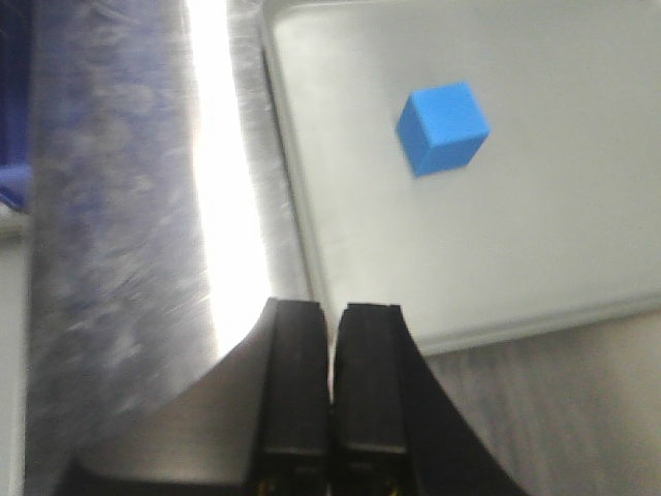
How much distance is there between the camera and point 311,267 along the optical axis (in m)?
0.254

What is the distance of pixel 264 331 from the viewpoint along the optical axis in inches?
4.09

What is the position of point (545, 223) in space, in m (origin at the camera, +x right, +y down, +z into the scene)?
(0.130, -0.002, 0.295)

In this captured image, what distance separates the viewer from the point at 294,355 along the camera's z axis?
3.86 inches

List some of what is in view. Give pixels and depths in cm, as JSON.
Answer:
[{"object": "tray", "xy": [579, 257], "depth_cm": 28.7}]

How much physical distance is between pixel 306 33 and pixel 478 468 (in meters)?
0.310

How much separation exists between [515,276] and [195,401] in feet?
0.769

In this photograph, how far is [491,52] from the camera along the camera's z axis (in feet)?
1.144

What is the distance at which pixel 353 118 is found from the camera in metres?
0.311

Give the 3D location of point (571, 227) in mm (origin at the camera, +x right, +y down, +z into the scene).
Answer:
(145, 1, 296)

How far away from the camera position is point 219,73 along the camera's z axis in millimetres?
318

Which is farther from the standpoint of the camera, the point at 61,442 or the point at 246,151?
the point at 246,151

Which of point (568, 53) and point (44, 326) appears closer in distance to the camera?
point (44, 326)

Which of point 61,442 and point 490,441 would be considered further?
point 490,441

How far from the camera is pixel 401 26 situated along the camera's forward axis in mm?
348

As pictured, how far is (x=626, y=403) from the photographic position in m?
0.259

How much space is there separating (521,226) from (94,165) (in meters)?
0.239

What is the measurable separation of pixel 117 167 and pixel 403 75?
183mm
